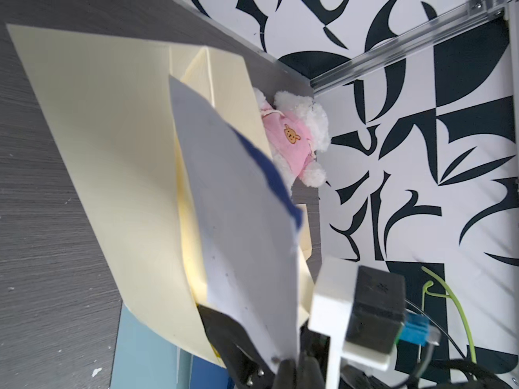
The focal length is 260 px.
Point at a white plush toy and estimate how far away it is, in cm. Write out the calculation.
Position in the image: (295, 124)
Edge pixels: (287, 92), (312, 186)
Apparent size = sqrt((312 - 287)^2 + (186 - 92)^2) = 97 px
Physical size ≈ 21.1 cm
Depth = focal length * physical size / apparent size = 260 * 21.1 / 97 = 56.6 cm
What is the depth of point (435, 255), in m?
0.614
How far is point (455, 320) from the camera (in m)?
0.593
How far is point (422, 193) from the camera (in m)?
0.626
